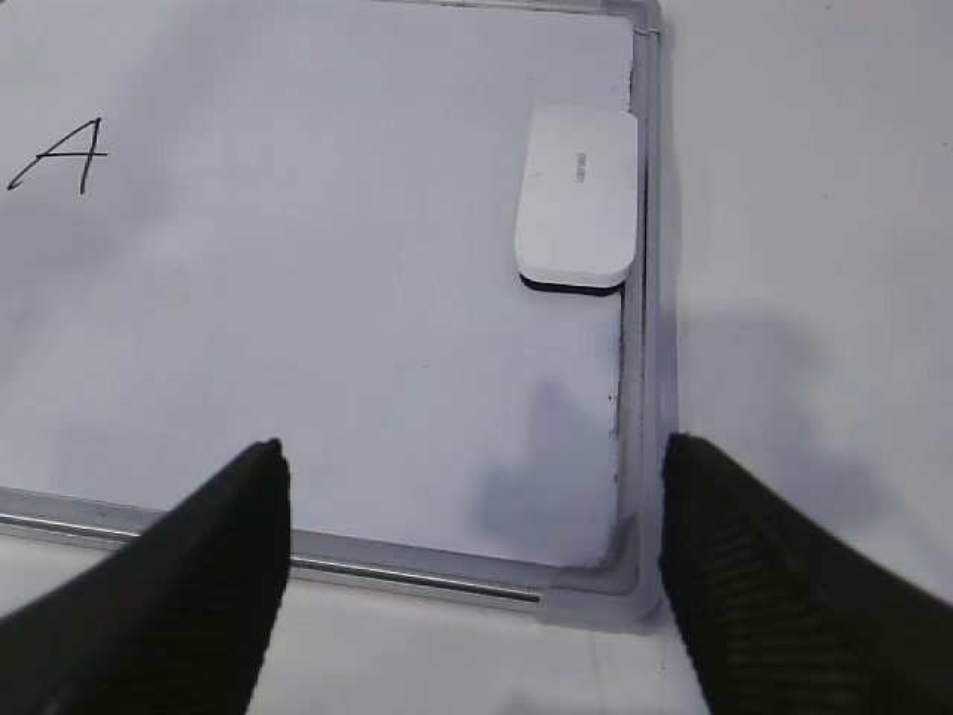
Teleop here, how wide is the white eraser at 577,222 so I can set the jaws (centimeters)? 6.0
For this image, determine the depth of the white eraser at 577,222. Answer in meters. 0.374
